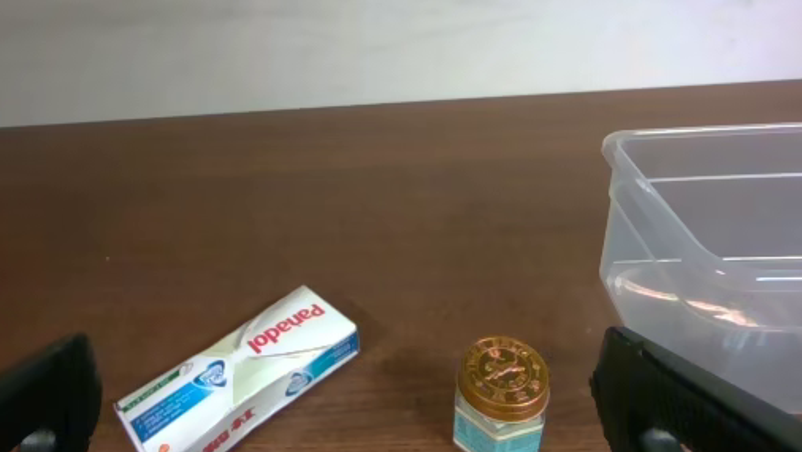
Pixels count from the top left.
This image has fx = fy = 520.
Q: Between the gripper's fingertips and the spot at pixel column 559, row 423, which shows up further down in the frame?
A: The spot at pixel column 559, row 423 is further down in the frame.
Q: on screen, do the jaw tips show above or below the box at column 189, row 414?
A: The jaw tips appear above the box at column 189, row 414 in the camera image.
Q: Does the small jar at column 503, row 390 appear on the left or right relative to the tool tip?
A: Right for the small jar at column 503, row 390.
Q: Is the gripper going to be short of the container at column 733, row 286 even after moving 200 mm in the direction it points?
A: no
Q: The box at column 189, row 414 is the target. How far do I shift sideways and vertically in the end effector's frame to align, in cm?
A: To center the box at column 189, row 414 on the tool axis, the gripper moves 7.7 cm to the left and 13.6 cm down.
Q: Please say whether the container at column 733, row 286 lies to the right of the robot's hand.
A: yes
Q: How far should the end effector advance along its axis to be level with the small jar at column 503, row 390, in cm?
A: Roughly 8.7 cm.
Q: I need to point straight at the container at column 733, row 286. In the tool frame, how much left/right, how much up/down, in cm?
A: The sideways and vertical offset from the gripper's axis to the container at column 733, row 286 is 15.8 cm to the right and 6.2 cm down.
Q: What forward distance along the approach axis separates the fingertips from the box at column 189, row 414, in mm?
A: 97 mm along the approach axis.
